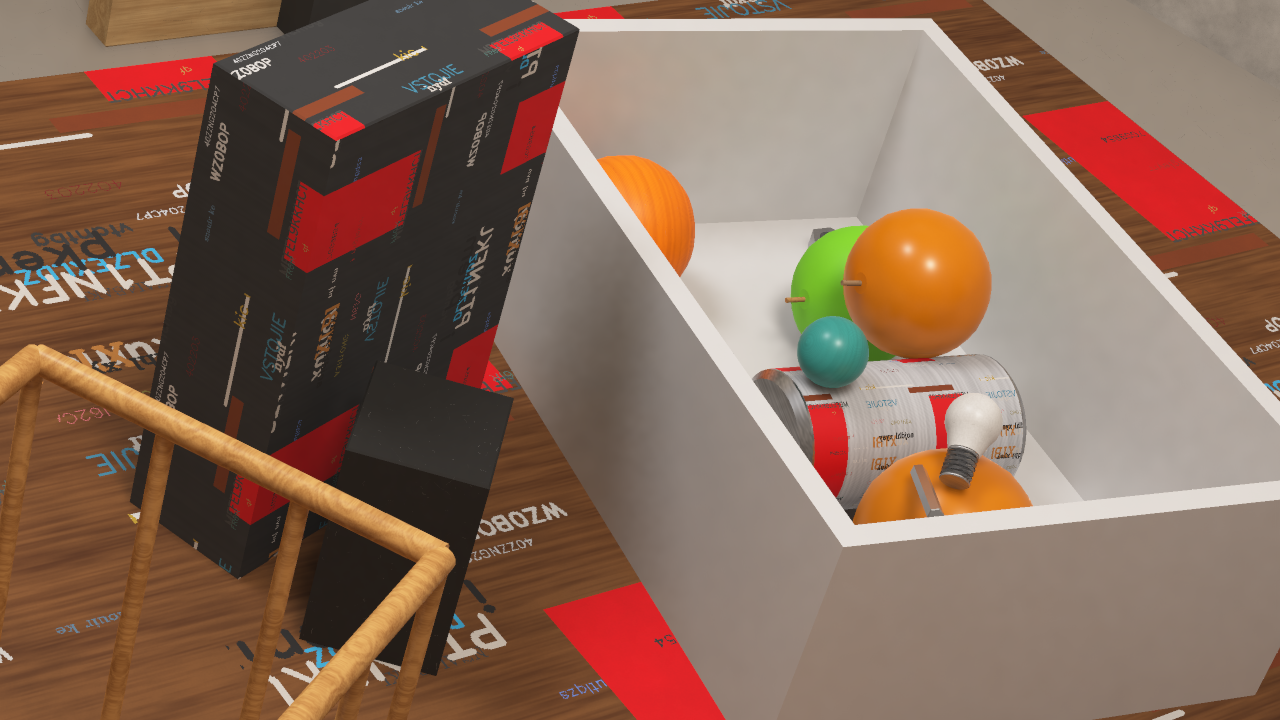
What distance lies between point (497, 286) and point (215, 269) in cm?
15.5

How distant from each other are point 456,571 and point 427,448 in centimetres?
5.2

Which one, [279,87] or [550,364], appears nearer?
[279,87]

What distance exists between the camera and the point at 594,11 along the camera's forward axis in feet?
5.23

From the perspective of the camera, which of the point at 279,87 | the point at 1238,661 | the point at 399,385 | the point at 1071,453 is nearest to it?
the point at 279,87

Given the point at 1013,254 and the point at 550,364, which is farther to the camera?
the point at 1013,254

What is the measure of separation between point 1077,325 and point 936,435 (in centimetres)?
12.0

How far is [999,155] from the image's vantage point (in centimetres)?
136.0

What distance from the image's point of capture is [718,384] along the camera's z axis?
1119 mm

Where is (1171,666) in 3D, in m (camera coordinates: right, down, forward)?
(0.230, 0.133, 1.190)

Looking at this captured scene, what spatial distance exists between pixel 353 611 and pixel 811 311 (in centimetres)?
33.1

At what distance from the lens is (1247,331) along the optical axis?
1.49m

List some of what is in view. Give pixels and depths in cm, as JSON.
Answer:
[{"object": "ball", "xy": [832, 352], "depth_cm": 119.8}]

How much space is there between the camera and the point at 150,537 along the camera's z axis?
0.92 meters

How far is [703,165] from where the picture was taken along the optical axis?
140.6cm

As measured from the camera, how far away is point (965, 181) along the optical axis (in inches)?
54.59

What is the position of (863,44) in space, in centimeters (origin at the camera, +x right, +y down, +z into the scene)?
(11.4, -16.0, 140.0)

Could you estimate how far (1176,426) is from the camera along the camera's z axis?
1.25m
